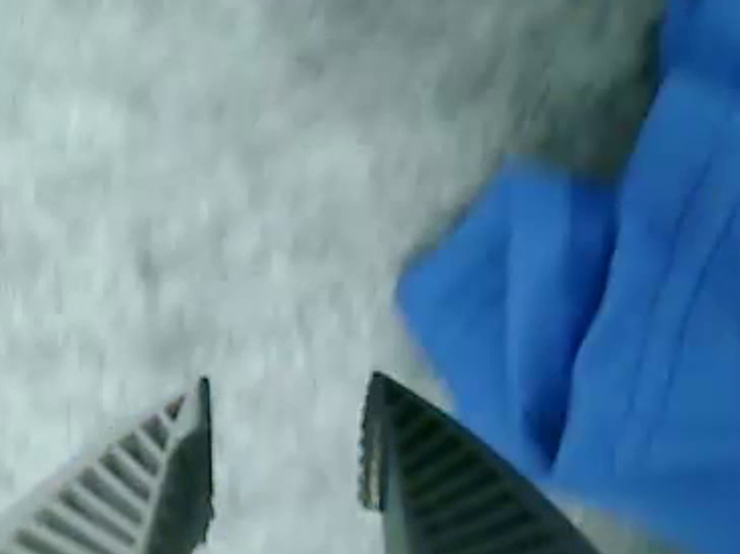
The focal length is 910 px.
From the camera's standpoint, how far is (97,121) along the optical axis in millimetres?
181

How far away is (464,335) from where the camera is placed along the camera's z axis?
19.2 centimetres

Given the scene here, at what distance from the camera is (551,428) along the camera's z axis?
18.7 centimetres

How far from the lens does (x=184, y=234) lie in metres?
0.189

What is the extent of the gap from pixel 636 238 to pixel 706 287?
0.017m

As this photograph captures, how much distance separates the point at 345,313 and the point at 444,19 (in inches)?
2.52

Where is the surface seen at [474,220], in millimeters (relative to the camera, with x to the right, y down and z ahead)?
(21, -12, 189)

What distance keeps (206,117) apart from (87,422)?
0.239 ft

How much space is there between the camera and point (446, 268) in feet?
0.624

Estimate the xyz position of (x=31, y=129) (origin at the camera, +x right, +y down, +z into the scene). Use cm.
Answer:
(-6.9, -3.0, 18.1)

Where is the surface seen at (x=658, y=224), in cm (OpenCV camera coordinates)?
(5.4, -1.0, 17.8)

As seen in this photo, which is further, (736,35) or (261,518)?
(261,518)

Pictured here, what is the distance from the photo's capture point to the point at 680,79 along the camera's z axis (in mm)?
175

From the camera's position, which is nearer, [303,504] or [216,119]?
[216,119]

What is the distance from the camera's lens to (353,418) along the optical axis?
0.666 ft

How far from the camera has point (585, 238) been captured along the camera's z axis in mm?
177

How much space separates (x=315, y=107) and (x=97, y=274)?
58mm

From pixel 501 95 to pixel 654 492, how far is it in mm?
89

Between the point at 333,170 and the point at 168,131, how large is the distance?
0.035m

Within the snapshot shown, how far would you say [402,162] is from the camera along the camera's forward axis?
7.42 inches
